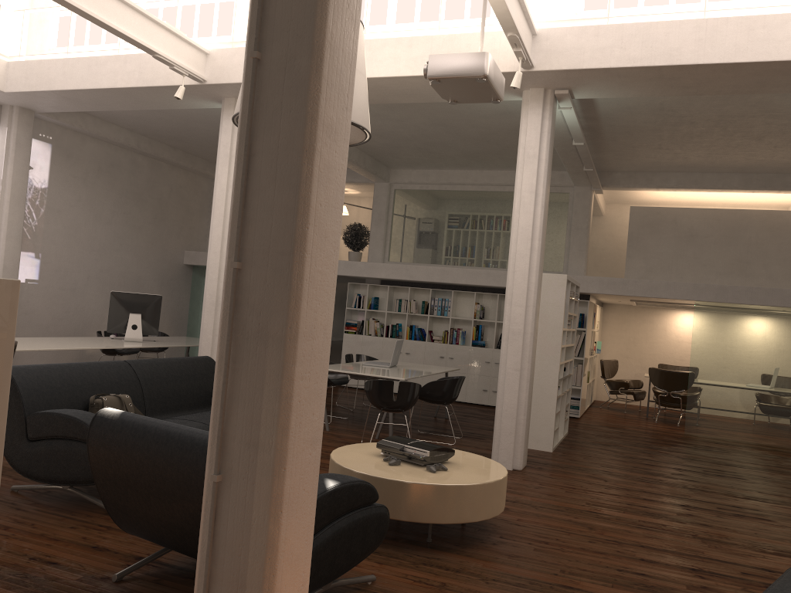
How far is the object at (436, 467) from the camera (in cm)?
598.3
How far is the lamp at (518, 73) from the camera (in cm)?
794.5
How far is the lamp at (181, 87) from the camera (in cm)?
962.2
